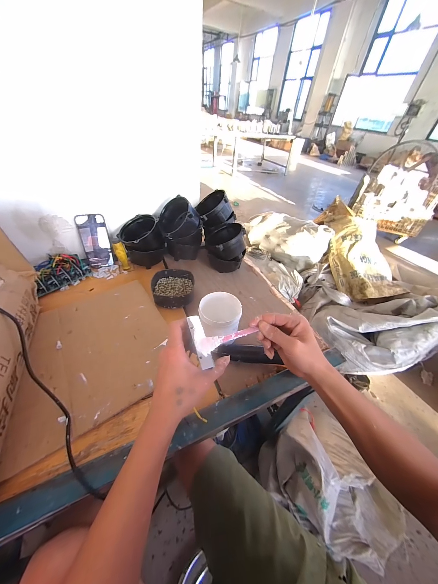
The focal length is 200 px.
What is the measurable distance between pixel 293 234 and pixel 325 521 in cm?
153.7

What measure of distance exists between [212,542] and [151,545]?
599mm

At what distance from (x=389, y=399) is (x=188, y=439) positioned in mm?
1488

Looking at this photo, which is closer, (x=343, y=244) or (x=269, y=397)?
(x=269, y=397)

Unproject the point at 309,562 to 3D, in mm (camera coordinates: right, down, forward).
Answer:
(161, 484, 363)

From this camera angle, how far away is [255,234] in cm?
181.6

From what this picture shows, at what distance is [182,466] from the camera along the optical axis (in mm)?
502

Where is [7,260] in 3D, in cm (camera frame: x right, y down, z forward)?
(-48.4, -7.1, 46.5)

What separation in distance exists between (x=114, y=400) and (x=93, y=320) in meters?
0.217

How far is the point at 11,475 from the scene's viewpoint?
30.1 cm

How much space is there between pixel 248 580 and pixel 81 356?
51.5cm

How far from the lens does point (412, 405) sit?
49.20 inches

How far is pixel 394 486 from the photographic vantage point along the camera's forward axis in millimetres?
303

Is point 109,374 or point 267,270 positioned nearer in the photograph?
point 109,374

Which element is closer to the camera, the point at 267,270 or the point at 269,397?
the point at 269,397

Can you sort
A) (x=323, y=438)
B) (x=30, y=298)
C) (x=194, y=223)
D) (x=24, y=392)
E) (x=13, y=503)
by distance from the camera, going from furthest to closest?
1. (x=323, y=438)
2. (x=194, y=223)
3. (x=30, y=298)
4. (x=24, y=392)
5. (x=13, y=503)

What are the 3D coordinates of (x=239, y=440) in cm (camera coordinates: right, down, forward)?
(9.3, 67.8, 92.5)

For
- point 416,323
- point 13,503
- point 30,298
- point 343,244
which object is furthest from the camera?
point 343,244

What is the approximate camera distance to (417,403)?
1.266 metres

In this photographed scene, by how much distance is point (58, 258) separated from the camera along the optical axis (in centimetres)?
63.3

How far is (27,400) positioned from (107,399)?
0.139 metres

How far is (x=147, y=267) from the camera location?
2.294 ft

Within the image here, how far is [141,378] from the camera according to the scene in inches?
16.39
